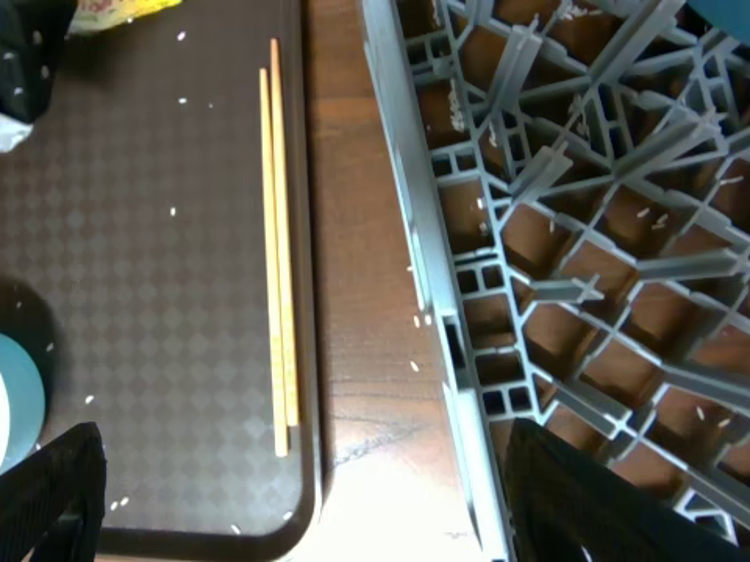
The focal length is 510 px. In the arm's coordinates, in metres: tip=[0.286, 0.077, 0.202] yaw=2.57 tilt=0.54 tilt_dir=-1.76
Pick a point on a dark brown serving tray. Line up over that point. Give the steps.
Dark brown serving tray: at (117, 280)
Going straight down, the gripper lands at: (390, 362)
Offset right in the picture ≈ -0.179 m
Offset up in the picture ≈ 0.050 m
Picture right, in the arm's axes = (cos(yaw), sin(yaw)) = (cos(2.57), sin(2.57)) = (-0.841, 0.541)
Picture up, in the arm's axes = (-sin(yaw), cos(yaw)) = (-0.541, -0.841)
Move = offset right · picture right + offset up · picture up = -0.179 · (-0.841, 0.541) + 0.050 · (-0.541, -0.841) = (0.123, -0.139) m
Target = tip + move = (0.286, 0.077) + (0.123, -0.139) = (0.409, -0.062) m
Length of the move = √(0.123² + (-0.139)²) = 0.186 m
Lined up already (within 0.02 m)? 0.186 ≥ 0.02, so no
